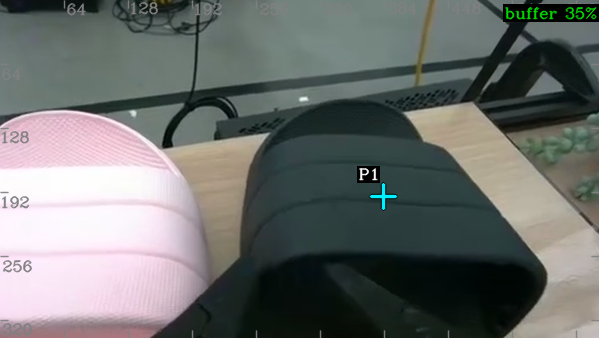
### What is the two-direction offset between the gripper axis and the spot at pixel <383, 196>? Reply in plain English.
3.0 cm to the right and 1.8 cm up in the gripper frame.

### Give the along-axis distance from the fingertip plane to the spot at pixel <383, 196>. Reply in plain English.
About 1.8 cm.

